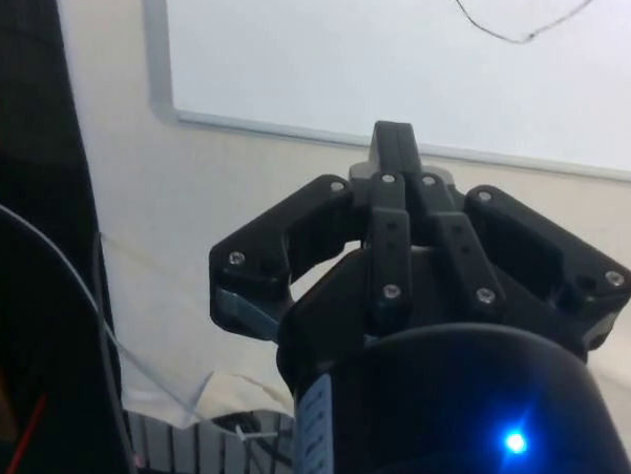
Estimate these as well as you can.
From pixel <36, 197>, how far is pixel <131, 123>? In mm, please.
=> ~1117 millimetres
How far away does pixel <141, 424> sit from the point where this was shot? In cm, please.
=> It's 96.5 centimetres away.
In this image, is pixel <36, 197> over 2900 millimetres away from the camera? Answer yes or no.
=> no
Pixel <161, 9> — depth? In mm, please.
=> Depth: 541 millimetres.
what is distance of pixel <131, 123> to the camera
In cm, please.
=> Maybe 62.0 centimetres.
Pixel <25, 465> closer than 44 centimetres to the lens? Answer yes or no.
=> no
